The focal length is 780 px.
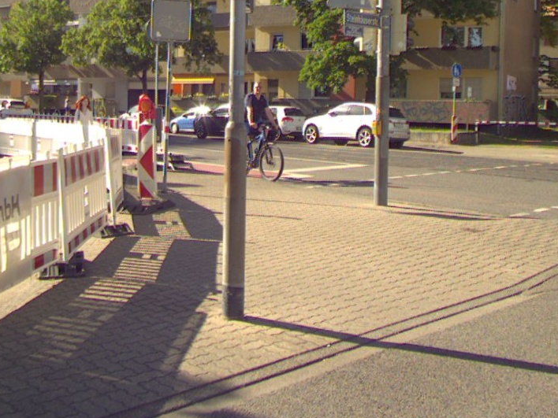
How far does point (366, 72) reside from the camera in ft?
152

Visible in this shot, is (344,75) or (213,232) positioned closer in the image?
(213,232)

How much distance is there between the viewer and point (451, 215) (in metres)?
10.7

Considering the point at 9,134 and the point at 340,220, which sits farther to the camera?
the point at 9,134

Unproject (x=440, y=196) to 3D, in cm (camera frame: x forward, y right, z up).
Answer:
(1329, 258, 23)

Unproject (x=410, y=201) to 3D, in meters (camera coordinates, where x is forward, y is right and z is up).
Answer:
(12.21, 1.92, 0.13)

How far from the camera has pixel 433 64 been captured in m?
42.8

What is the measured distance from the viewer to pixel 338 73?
3823cm

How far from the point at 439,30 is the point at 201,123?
17429 millimetres

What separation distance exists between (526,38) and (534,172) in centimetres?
3058

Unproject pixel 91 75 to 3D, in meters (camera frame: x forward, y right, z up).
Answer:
(66.49, -16.39, 11.15)

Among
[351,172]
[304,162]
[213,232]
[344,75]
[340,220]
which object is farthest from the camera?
[344,75]

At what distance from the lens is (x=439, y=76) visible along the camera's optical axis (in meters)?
44.3

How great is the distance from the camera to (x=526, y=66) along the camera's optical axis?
46639 mm

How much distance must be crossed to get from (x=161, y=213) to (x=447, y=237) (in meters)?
3.69

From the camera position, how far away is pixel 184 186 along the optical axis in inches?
513

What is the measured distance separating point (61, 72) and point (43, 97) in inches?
350

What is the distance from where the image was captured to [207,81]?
5490 centimetres

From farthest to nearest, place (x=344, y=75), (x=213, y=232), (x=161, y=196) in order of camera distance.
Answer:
(x=344, y=75), (x=161, y=196), (x=213, y=232)

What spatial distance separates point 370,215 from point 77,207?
4.22 metres

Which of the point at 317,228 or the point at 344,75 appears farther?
the point at 344,75

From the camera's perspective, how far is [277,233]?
892 cm

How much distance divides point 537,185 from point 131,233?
8.91 meters
